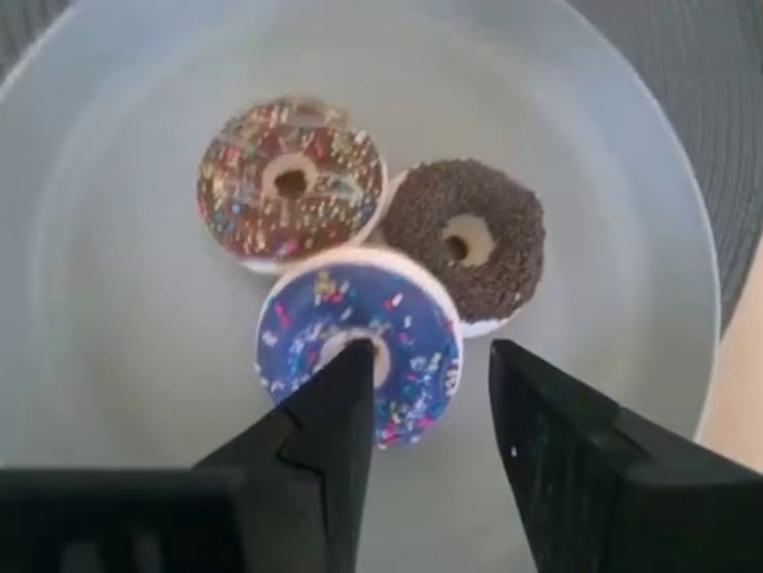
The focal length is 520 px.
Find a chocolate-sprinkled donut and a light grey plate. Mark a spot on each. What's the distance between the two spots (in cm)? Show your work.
Chocolate-sprinkled donut: at (461, 223), depth ≈ 13.4 cm
Light grey plate: at (100, 304), depth ≈ 13.3 cm
Offset across the image ≈ 9.6 cm
Depth offset = 13.4 - 13.3 = 0.1 cm
Total distance = sqrt(offset across the image^2 + depth offset^2) = sqrt(9.6^2 + 0.1^2) = 9.6 cm
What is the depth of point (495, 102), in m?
0.170
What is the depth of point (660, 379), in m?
0.145
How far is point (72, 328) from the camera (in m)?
0.129
